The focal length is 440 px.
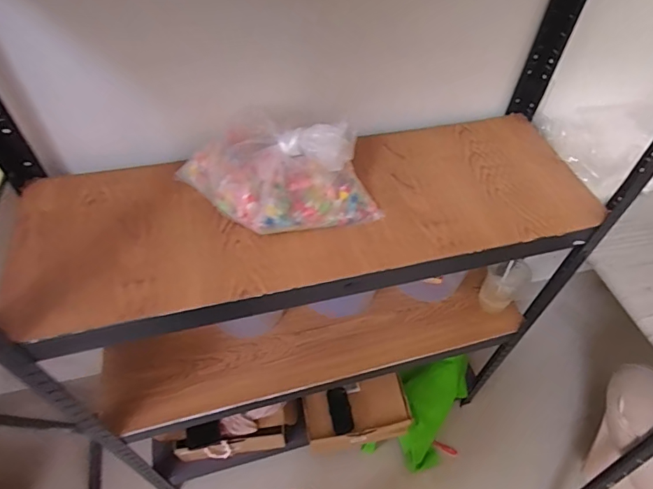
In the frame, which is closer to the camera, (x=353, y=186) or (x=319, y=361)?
(x=353, y=186)

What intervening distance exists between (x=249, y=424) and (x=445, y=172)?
77.8cm

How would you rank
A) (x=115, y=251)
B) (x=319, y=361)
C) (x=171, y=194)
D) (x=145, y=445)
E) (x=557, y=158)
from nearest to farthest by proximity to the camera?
(x=115, y=251)
(x=171, y=194)
(x=557, y=158)
(x=319, y=361)
(x=145, y=445)

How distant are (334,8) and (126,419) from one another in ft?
2.703

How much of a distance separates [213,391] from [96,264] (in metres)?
0.373

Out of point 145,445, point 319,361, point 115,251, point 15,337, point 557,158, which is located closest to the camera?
point 15,337

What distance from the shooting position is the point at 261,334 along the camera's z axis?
949mm

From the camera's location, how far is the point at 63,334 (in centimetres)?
54.8

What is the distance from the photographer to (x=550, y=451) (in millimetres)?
1452

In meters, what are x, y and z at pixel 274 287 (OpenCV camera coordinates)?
(-0.070, 0.058, 0.597)

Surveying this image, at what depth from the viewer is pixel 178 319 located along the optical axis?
0.576 metres

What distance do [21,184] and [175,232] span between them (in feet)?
0.912

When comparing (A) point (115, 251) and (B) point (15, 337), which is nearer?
(B) point (15, 337)

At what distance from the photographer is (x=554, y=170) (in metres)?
0.779

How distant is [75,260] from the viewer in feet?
2.042

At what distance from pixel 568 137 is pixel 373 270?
47.8 centimetres

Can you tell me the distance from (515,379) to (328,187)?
1255 mm

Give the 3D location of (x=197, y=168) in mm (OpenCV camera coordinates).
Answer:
(-201, -120, 692)

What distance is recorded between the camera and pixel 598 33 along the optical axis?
79.4 cm

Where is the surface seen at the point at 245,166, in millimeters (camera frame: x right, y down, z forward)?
(-116, -113, 633)

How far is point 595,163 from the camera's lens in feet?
2.497

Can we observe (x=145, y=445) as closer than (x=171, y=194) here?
No

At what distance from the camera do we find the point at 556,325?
1.475 meters
